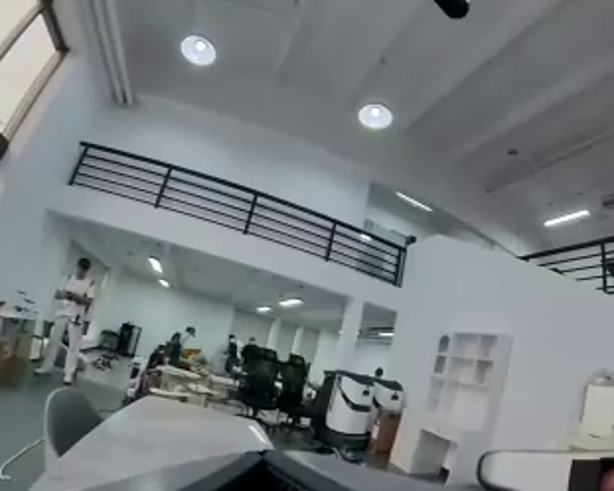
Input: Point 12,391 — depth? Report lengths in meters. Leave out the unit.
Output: 1.88
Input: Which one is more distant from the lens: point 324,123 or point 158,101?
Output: point 324,123
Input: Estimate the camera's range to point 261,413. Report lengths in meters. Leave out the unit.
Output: 3.56
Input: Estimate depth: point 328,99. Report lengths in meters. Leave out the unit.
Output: 5.26
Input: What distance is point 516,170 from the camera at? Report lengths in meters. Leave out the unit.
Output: 5.85
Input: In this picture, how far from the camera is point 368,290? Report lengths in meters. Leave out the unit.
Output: 5.11
